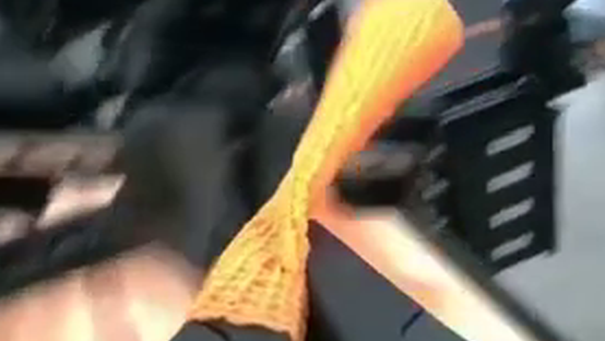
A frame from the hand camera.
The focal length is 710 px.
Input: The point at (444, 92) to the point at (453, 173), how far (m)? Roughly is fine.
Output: Roughly 0.09 m.
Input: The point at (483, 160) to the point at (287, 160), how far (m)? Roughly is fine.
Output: Roughly 0.53 m.
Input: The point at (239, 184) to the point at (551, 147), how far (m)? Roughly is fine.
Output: Roughly 0.60 m.
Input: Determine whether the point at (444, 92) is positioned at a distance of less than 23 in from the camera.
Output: no
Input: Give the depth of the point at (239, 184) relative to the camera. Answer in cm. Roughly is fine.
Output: About 25 cm.
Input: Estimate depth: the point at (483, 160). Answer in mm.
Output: That's 747 mm.
